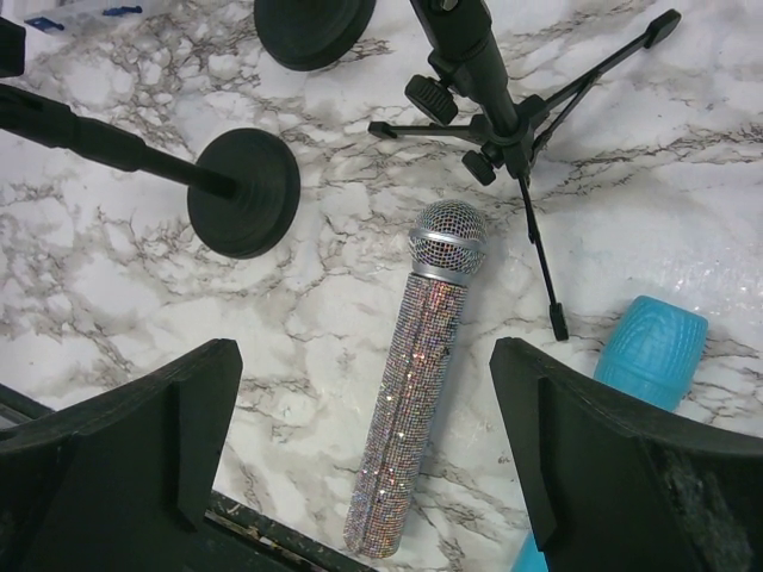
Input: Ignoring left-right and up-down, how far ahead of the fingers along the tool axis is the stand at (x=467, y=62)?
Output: Measured along the approach axis, the fingertips are short of the stand at (x=467, y=62) by 8cm.
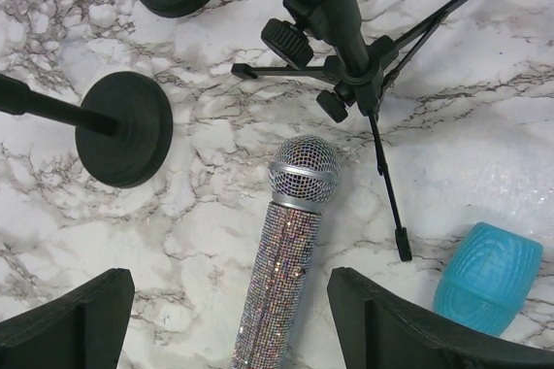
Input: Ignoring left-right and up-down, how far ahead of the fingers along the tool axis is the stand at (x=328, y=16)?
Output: Measured along the approach axis, the fingertips are short of the stand at (x=328, y=16) by 7cm.
